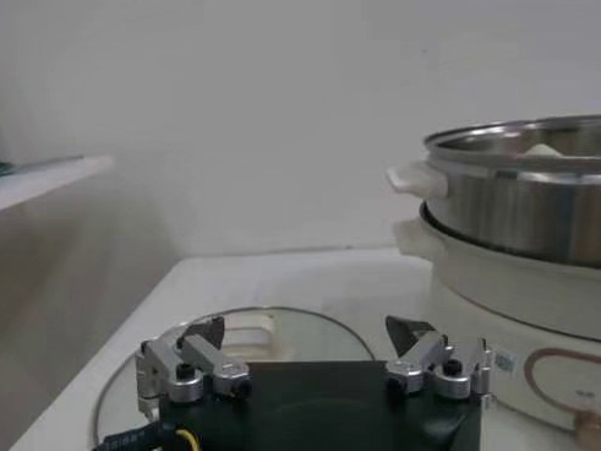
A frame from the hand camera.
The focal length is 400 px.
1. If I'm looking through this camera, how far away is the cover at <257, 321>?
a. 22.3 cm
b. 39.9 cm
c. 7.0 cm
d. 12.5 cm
b. 39.9 cm
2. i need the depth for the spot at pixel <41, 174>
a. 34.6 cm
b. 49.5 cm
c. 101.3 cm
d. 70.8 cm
b. 49.5 cm
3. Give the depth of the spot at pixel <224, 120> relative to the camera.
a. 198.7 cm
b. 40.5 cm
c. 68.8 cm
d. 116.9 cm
c. 68.8 cm
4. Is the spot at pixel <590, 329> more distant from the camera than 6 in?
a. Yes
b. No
a. Yes
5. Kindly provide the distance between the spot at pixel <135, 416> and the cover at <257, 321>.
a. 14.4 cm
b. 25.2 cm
a. 14.4 cm
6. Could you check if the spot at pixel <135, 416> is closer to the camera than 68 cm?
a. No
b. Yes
b. Yes
